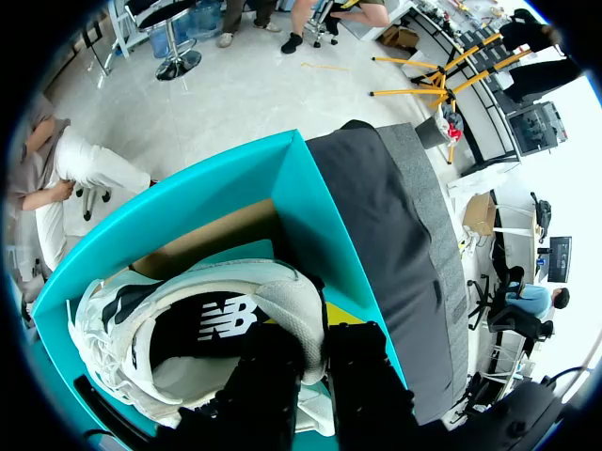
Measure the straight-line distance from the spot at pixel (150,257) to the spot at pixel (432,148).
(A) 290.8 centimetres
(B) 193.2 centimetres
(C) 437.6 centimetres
B
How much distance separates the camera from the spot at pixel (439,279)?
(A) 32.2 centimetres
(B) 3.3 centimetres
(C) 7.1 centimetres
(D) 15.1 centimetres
A
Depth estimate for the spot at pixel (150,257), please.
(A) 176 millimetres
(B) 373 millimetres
A
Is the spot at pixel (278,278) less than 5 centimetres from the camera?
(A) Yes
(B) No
B
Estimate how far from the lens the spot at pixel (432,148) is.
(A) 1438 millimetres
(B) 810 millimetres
A
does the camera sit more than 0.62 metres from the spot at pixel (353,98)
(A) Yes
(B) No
A
